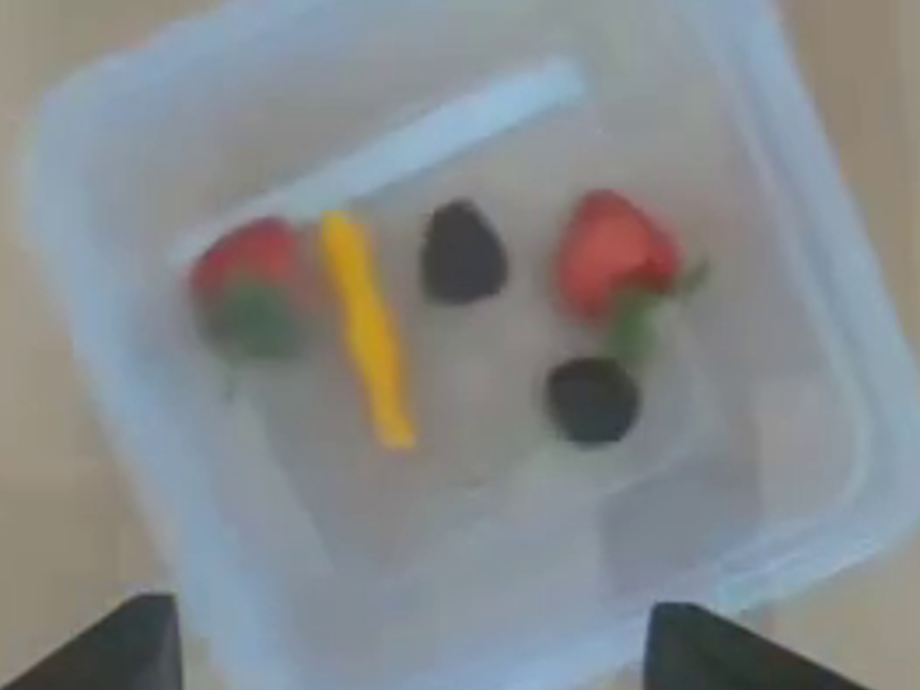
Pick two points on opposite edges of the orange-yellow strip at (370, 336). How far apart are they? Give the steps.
Real span ~ 6.9 cm
Edge pixels: (334, 210), (402, 446)
Span in the image = sqrt((402 - 334)**2 + (446 - 210)**2) = 246 px
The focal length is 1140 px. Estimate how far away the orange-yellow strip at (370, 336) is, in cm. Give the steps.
Distance = focal length * real span / span in the image = 1140 * 6.9 / 246 = 32.0 cm
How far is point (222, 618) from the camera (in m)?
0.335
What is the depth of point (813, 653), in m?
0.332
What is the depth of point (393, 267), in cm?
32.4
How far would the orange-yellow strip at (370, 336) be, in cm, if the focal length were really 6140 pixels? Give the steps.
Distance = focal length * real span / span in the image = 6140 * 6.9 / 246 = 172.2 cm
